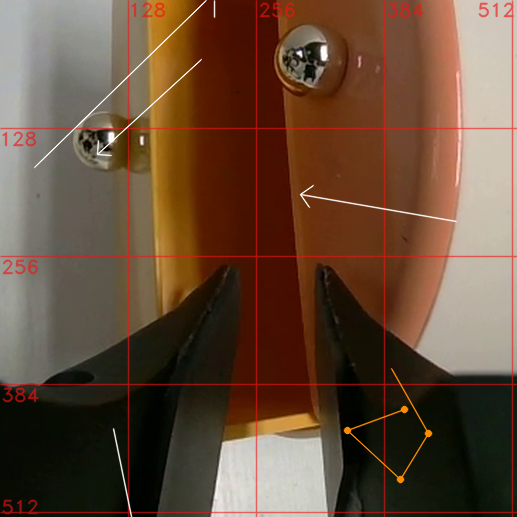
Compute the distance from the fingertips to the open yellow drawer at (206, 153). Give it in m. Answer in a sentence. Distance is 0.115 metres.
